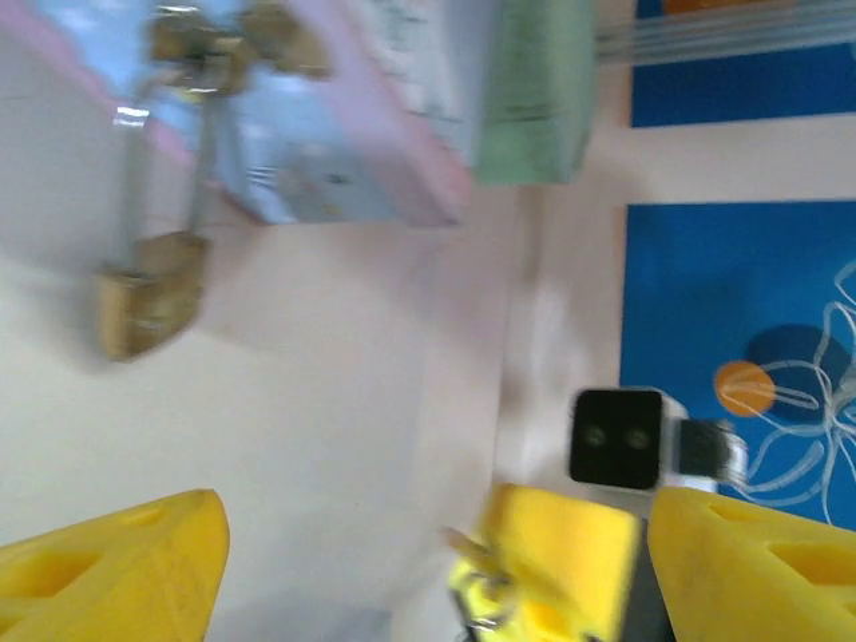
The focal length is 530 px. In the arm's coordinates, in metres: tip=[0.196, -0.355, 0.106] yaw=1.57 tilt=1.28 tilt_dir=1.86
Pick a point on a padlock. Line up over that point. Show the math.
Padlock: pixel (150, 293)
Where the gripper would land: (50, 452)
Error right in the picture ≈ 0.015 m
Error up in the picture ≈ 0.037 m
Picture right, in the arm's axes = (cos(yaw), sin(yaw)) = (cos(1.57), sin(1.57)) = (0.001, 1.000)
Picture up, in the arm's axes = (-sin(yaw), cos(yaw)) = (-1.000, 0.001)
Move = error right · picture right + error up · picture up = 0.015 · (0.001, 1.000) + 0.037 · (-1.000, 0.001) = (-0.037, 0.015) m
Target = tip + move = (0.196, -0.355) + (-0.037, 0.015) = (0.159, -0.340) m
Length of the move = √((-0.037)² + 0.015²) = 0.040 m
Lined up already (within 0.02 m)? 0.040 ≥ 0.02, so no
